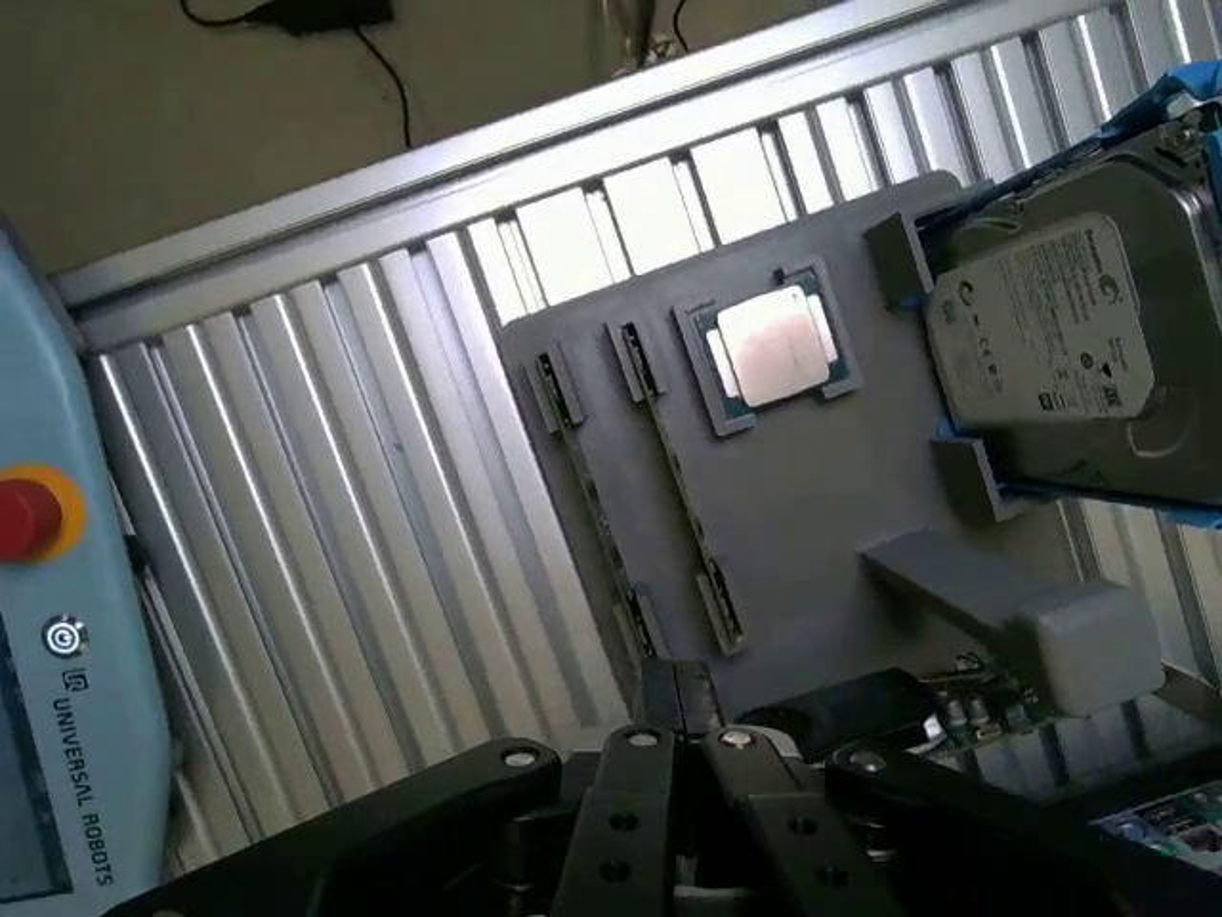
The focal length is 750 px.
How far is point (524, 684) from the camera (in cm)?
33.7
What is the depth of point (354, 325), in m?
0.330
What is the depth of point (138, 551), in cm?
31.6
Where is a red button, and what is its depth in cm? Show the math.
Location: (31, 514)
Edges: (31, 482), (31, 558)
Size in pixels = 558 - 482 = 76 px
Actual size ≈ 2.8 cm
Distance = focal length × actual size / size in pixels = 750 × 2.8 / 76 = 27.6 cm
